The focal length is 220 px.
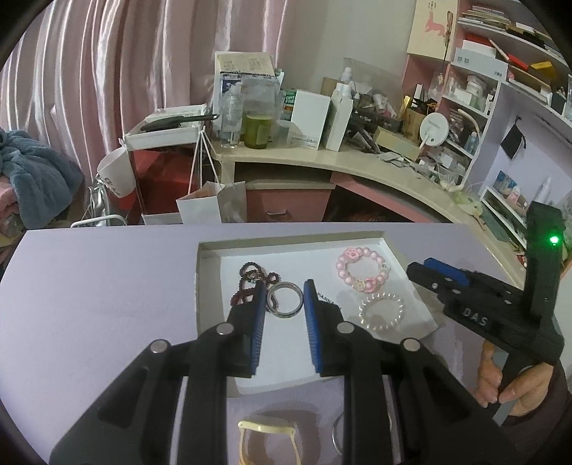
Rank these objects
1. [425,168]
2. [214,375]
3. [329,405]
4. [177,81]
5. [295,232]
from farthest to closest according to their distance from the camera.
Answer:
[425,168] > [177,81] > [295,232] > [329,405] > [214,375]

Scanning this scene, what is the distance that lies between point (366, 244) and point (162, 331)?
0.32 m

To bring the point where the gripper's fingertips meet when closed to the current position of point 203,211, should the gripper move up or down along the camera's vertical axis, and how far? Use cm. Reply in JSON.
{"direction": "up", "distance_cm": 9.2}

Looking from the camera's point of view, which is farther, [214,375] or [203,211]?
[203,211]

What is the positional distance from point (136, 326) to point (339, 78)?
1122 mm

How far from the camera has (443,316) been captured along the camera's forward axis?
0.26 meters

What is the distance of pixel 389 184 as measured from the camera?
2.095ft

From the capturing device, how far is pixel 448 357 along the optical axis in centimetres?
20.9

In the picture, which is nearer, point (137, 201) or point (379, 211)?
point (137, 201)

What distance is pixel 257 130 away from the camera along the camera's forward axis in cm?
57.3

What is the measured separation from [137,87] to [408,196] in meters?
1.11

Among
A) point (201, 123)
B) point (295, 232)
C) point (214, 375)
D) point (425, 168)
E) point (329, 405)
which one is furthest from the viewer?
point (425, 168)

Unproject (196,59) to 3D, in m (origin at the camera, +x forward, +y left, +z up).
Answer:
(0.595, 0.342, 0.671)

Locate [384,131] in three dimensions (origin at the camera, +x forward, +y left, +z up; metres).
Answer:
(0.786, -0.416, 0.430)

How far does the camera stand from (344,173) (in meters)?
0.69

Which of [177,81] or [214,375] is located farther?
[177,81]

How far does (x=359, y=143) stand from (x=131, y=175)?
2.659 feet

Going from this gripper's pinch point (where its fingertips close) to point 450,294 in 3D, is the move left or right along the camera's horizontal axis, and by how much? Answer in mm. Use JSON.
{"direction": "right", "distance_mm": 125}

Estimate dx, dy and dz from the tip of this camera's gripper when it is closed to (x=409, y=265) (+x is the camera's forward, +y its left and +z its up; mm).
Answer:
(57, -120, 4)

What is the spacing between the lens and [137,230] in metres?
0.30

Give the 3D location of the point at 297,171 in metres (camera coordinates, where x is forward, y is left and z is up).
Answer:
(0.723, -0.043, 0.212)

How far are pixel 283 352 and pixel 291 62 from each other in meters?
1.00

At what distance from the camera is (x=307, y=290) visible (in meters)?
0.11

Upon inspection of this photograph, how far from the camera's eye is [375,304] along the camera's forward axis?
10.55 inches

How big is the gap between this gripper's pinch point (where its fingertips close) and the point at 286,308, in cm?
13.0

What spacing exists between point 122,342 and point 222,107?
1.959ft

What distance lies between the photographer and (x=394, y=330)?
23.7cm
